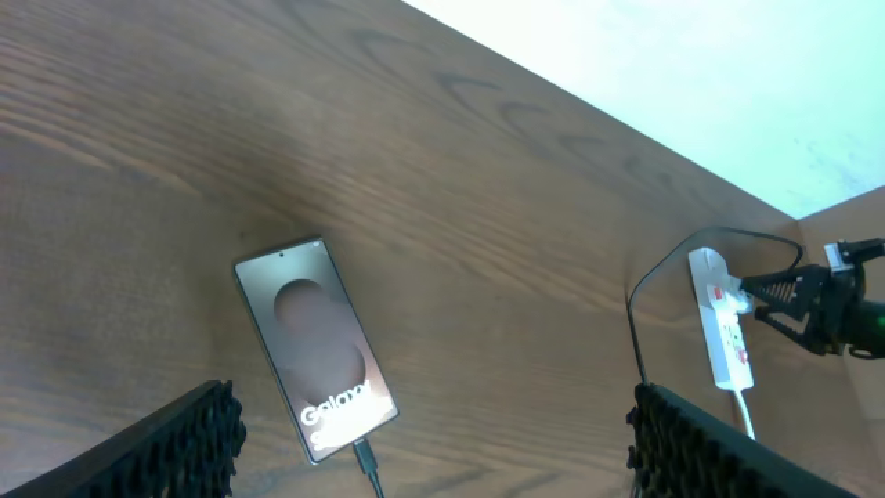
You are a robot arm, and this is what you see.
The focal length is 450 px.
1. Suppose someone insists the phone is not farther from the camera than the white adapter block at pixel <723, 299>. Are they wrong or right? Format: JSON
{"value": "right"}
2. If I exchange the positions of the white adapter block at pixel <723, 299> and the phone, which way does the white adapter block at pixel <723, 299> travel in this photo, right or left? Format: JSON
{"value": "left"}
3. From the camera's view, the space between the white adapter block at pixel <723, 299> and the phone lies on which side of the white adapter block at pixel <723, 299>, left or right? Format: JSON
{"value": "left"}
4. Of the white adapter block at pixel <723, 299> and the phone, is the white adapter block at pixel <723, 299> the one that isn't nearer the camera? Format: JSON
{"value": "yes"}
